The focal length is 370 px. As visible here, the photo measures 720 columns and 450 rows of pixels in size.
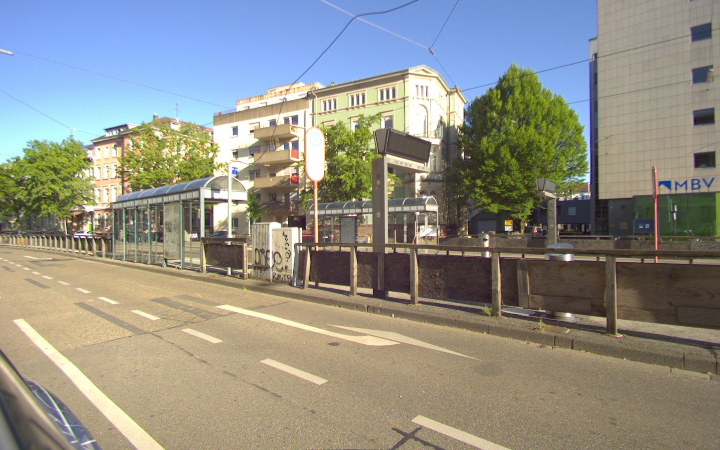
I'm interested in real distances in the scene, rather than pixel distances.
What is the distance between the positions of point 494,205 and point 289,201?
2249cm

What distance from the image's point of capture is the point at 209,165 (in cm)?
5025

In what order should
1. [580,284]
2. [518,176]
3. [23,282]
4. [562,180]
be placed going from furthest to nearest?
[562,180]
[518,176]
[23,282]
[580,284]

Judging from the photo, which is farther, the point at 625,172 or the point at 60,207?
the point at 60,207

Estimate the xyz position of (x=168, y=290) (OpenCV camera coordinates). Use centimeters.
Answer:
(-462, 160, 930)

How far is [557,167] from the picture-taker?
111 feet

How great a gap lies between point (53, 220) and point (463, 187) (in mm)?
72880

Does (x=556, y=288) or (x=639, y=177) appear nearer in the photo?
(x=556, y=288)

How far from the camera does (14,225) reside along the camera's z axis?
7420 cm

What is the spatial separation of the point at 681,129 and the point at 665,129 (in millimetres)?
1019

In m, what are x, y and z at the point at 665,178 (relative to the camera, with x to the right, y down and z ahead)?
(25.60, -3.59, 30.75)

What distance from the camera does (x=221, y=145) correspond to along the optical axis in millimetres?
47164

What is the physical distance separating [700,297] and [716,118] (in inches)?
1408

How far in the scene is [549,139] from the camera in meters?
28.7

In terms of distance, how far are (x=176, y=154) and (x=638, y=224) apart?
47.8m

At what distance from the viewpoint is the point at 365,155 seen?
1340 inches

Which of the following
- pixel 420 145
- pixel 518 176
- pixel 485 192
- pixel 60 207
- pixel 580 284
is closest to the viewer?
pixel 580 284

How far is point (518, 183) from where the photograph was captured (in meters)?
28.9

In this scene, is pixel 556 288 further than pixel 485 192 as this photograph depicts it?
No

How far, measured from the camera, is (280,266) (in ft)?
29.4

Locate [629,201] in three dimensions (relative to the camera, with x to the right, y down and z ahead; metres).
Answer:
(23.94, -1.89, 32.56)

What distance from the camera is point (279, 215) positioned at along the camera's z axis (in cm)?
4261

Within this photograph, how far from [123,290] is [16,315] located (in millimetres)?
2565
